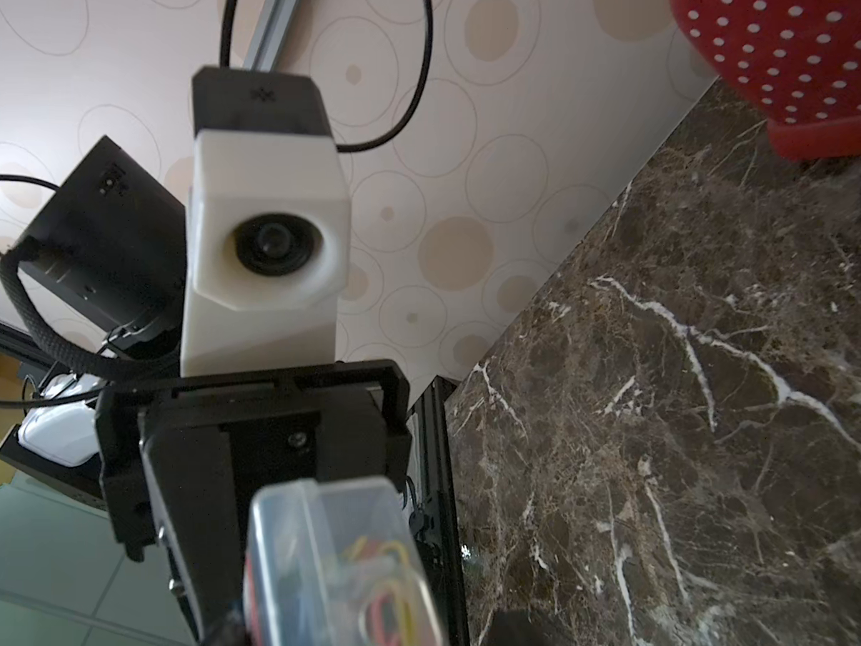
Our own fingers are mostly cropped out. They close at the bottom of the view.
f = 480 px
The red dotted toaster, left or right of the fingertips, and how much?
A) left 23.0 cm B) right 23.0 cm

B) right 23.0 cm

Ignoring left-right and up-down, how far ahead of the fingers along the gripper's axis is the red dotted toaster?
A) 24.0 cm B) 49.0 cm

A) 24.0 cm

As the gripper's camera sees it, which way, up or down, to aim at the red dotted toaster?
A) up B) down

A) up

